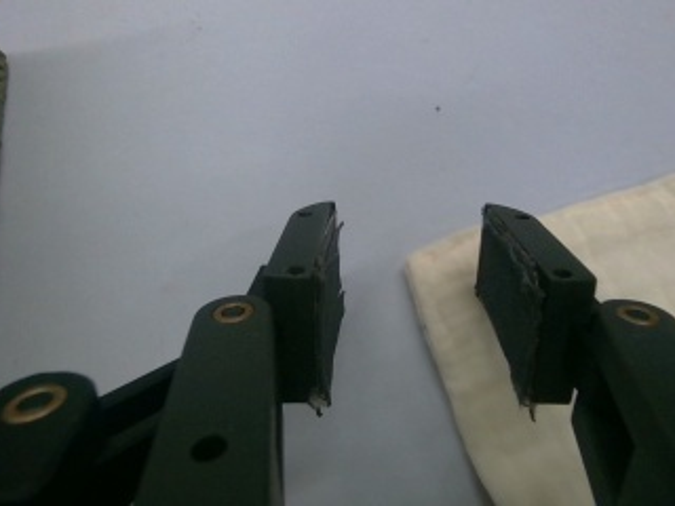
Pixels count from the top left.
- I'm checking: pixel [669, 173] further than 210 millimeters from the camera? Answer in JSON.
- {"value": false}
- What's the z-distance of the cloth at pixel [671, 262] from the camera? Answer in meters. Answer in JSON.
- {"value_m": 0.115}
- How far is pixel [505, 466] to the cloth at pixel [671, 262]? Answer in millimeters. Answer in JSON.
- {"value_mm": 71}
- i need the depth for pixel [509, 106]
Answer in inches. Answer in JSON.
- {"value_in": 5.8}
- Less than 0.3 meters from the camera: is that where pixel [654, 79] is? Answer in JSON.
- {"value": true}
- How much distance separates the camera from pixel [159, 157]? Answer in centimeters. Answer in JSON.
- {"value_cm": 15.1}
